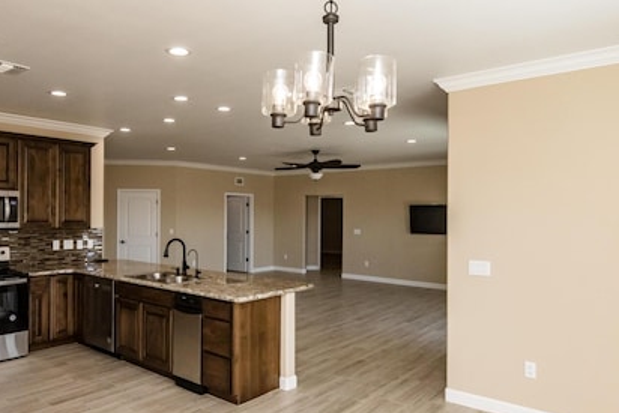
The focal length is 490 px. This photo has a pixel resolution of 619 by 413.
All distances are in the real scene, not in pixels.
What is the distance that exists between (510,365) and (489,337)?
0.25 metres

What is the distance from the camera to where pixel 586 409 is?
140 inches

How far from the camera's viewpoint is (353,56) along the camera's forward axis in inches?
142

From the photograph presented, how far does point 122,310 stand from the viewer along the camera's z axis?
15.6 ft

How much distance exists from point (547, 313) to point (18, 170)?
526 cm

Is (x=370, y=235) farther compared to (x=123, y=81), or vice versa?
(x=370, y=235)

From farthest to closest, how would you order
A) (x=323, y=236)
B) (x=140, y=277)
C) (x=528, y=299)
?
(x=323, y=236) → (x=140, y=277) → (x=528, y=299)

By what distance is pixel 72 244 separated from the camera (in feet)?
19.4

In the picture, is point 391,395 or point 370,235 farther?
point 370,235

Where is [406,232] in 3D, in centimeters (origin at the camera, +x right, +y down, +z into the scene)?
(205, 58, 1073)

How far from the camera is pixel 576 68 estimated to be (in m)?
3.69

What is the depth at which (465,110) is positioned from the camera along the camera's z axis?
4159mm

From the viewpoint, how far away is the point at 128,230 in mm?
9865

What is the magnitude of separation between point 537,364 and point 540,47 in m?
2.25

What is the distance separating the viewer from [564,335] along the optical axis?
3.65 metres

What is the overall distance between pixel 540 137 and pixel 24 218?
5.06 m

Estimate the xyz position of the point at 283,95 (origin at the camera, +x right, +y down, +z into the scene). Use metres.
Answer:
(-0.13, -0.51, 2.29)

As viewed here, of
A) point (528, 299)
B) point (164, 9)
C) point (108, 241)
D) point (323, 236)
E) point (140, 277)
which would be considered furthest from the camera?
point (323, 236)

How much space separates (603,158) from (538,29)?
106 cm

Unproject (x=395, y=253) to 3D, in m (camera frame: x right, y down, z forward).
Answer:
(1.86, 1.06, 10.89)

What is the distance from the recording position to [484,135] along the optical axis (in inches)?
159

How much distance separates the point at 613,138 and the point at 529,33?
38.5 inches

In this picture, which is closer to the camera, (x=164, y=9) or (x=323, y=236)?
(x=164, y=9)
